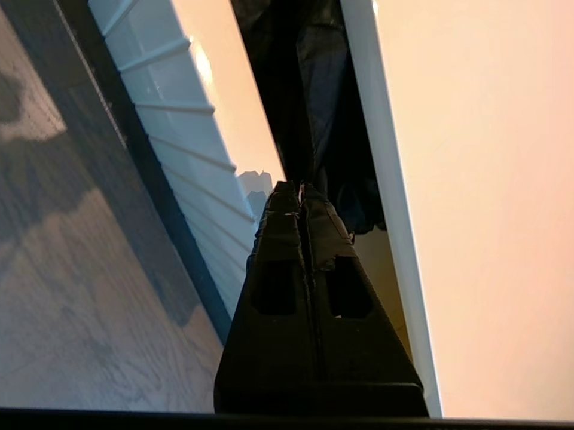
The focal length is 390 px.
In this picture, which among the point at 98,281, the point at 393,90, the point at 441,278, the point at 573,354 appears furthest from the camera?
the point at 98,281

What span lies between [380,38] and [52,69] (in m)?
0.43

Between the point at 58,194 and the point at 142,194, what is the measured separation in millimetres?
104

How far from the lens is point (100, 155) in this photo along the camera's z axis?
48.1 centimetres

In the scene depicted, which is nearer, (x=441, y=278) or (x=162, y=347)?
(x=441, y=278)

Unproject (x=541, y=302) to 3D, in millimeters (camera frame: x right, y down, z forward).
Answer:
(180, 63, 283)

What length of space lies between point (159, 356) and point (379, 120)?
1.866 ft

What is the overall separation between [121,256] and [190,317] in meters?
0.16

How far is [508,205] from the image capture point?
0.22 meters

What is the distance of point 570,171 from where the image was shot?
0.805 ft

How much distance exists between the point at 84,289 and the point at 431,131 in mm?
506

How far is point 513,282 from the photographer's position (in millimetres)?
257

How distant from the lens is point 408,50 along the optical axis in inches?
6.23

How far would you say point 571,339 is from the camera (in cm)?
32.6

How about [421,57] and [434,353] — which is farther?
[434,353]

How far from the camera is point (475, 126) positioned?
19.0 cm

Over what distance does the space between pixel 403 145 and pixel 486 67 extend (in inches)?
2.34

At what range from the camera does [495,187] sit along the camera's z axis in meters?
0.21

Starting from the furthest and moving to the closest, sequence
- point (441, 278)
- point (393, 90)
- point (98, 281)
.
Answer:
point (98, 281) > point (441, 278) > point (393, 90)

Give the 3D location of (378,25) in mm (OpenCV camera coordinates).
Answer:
(34, -73, 149)

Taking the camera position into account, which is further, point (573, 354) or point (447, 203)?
point (573, 354)

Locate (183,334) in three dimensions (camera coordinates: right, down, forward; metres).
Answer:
(-0.171, 0.197, 0.618)

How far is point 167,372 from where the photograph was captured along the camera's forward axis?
24.43 inches
